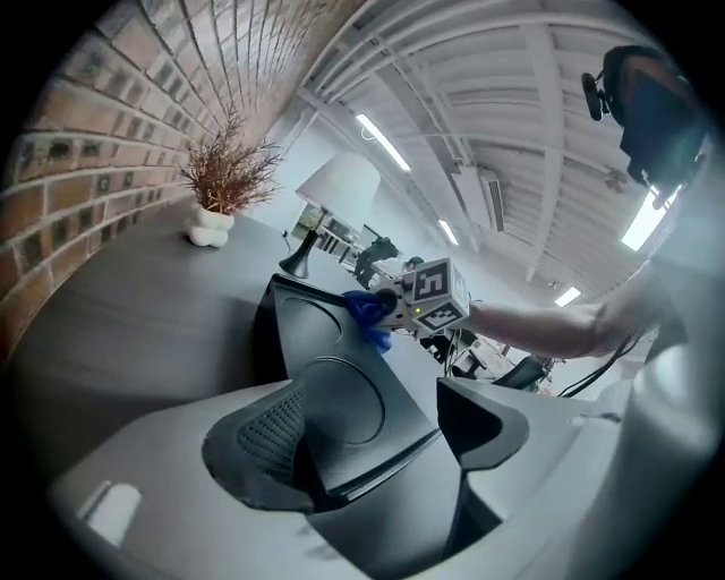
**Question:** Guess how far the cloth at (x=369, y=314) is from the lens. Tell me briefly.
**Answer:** Looks like 299 mm.

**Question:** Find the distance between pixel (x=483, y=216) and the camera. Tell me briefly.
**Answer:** Depth: 2685 mm.

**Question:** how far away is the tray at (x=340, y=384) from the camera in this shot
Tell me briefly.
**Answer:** 147 mm.

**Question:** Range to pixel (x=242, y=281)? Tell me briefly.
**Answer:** 296 mm, roughly.

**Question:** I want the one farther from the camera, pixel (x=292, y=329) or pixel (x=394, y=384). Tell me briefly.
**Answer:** Pixel (x=394, y=384) is the more distant one.

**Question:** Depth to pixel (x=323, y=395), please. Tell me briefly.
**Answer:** Depth: 130 mm.

